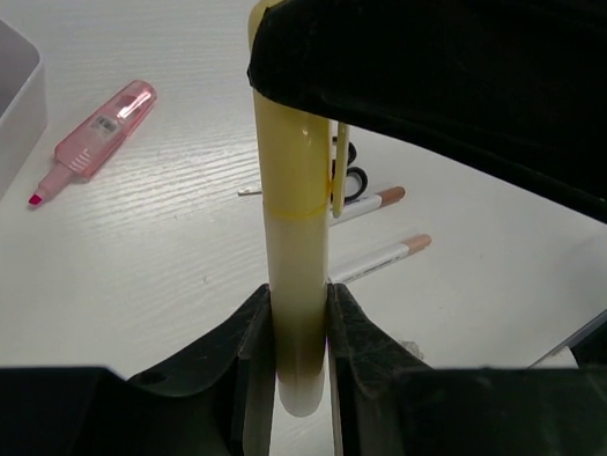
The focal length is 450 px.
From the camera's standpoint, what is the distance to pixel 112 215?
309 millimetres

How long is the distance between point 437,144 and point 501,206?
0.446m

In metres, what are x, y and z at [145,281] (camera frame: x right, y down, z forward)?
(-0.106, 0.036, 0.306)

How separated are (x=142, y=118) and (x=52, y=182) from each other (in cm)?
7.8

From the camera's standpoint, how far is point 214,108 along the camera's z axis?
1.187 ft

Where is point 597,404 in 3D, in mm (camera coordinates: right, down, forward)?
(22, 13, 32)

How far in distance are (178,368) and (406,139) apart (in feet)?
0.181

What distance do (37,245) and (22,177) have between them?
4.5cm

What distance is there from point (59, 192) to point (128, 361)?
118 mm

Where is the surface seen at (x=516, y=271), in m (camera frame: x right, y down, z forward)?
(0.222, 0.045, 0.462)

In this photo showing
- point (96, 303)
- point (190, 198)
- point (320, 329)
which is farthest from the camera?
point (190, 198)

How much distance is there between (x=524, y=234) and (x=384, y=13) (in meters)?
0.476

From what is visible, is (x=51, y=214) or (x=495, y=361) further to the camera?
(x=495, y=361)

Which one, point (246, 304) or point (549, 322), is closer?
point (246, 304)

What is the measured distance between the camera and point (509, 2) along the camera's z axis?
2.48 inches

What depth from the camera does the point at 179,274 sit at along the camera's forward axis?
317mm

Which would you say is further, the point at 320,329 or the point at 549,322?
the point at 549,322

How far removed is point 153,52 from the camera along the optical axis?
0.352 m

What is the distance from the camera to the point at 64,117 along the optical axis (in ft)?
1.023

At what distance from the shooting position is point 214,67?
14.62 inches

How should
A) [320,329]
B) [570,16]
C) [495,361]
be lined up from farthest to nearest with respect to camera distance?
[495,361]
[320,329]
[570,16]

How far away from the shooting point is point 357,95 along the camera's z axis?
7.3 centimetres

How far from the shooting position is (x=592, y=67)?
6.4 cm
